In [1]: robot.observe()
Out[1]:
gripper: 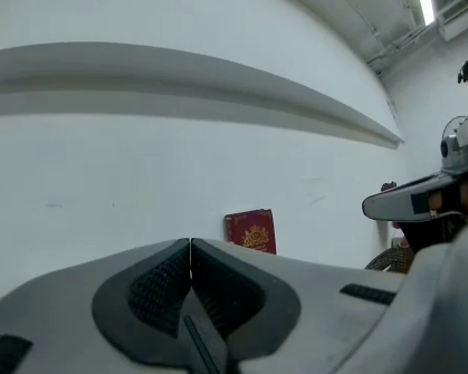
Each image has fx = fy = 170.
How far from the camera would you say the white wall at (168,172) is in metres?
0.499 m
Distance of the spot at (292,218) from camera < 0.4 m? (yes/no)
No
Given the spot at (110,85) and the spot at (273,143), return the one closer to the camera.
The spot at (110,85)
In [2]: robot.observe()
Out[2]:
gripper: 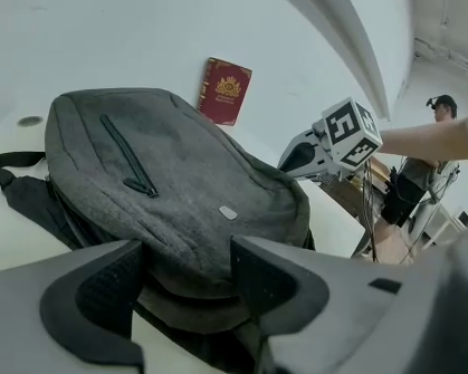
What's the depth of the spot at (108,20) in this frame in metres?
0.219 m
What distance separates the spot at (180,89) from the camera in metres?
0.480 m
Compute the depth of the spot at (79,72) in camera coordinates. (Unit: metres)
0.258 m
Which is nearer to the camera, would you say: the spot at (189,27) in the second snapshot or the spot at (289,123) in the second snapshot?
The spot at (189,27) in the second snapshot
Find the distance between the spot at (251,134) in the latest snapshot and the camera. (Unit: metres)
0.846 m
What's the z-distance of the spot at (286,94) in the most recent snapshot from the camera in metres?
0.803 m
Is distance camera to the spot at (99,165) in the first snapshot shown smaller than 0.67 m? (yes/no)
Yes
